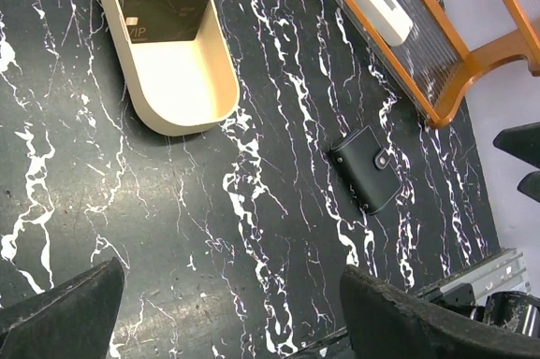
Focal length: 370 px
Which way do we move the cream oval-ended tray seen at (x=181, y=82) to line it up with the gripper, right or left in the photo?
right
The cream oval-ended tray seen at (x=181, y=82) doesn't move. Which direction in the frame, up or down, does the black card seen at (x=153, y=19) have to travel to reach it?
down
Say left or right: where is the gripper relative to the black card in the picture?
right
